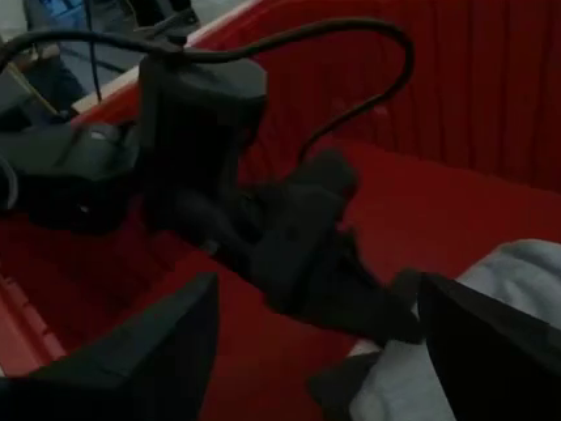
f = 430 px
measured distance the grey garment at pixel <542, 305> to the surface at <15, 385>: 10.7 inches
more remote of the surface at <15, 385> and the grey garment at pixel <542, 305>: The grey garment at pixel <542, 305>
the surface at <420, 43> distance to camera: 16.3 inches
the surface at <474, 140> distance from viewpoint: 17.1 inches
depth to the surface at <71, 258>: 16.1 inches
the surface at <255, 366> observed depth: 15.0 inches
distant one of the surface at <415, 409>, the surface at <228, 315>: The surface at <228, 315>
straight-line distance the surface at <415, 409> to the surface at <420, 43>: 13.0 inches
